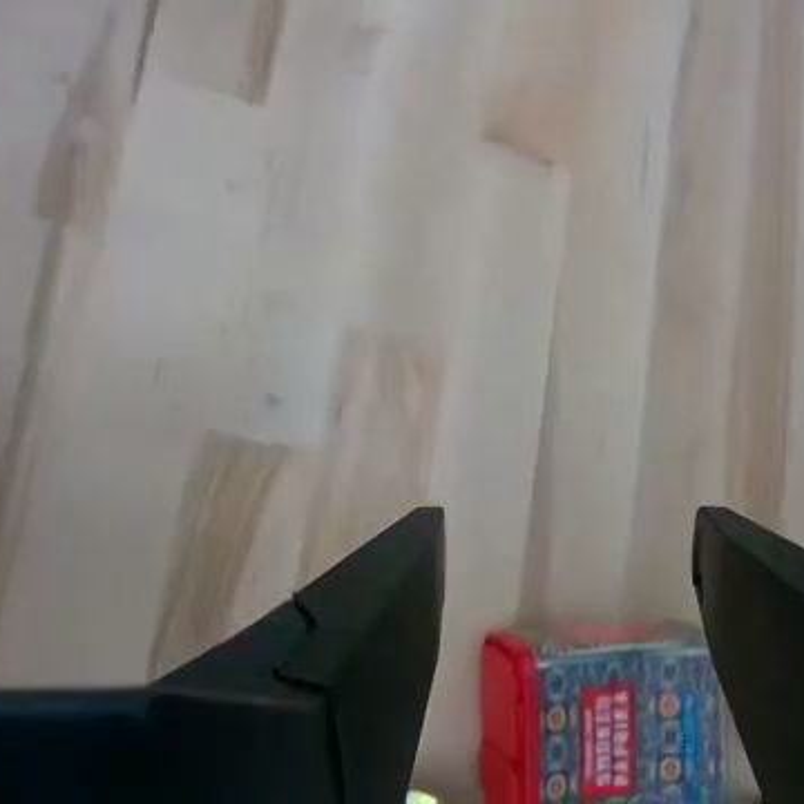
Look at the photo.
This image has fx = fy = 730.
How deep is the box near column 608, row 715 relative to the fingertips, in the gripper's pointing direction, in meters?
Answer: approx. 0.104 m
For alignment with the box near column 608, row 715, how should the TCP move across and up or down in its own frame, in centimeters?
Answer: 2.4 cm right, then 13.2 cm down
